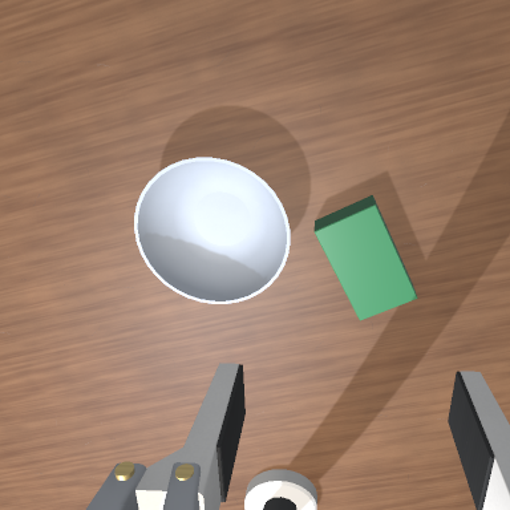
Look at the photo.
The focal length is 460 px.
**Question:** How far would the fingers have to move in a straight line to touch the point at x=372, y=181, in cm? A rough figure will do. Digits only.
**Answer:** 29

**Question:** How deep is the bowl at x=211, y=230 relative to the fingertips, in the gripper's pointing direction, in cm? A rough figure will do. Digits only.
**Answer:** 28

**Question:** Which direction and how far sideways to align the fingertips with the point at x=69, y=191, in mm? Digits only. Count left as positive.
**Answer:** 250

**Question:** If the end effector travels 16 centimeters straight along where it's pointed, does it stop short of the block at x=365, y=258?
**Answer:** Yes.

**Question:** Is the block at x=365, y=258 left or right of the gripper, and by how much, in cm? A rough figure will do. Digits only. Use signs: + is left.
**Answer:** -3

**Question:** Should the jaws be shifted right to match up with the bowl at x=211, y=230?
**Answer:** No.

